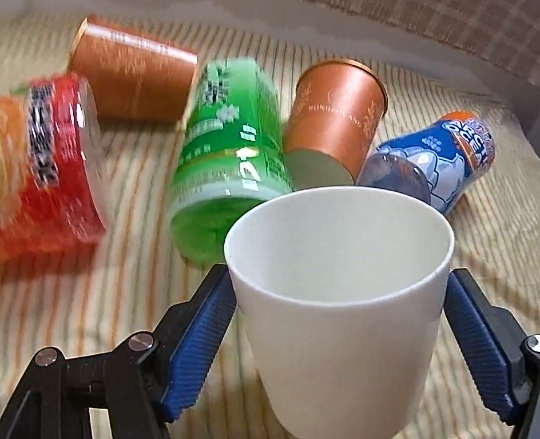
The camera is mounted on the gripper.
foreground pick, the spot at pixel 407,382 vs the spot at pixel 451,182 = spot at pixel 407,382
further back: the spot at pixel 439,349 or the spot at pixel 92,14 = spot at pixel 92,14
the spot at pixel 265,86 depth estimate (centimeters) = 21.4
closest between the spot at pixel 234,2 and the spot at pixel 319,95 = spot at pixel 319,95
straight-line distance the spot at pixel 319,95 to the spot at pixel 265,86 (centimeters) = 3.6
est. distance the spot at pixel 234,2 to the spot at pixel 92,14 (centimeters) = 15.9
range the spot at pixel 451,182 to the spot at pixel 407,382 (centimeters) = 14.2
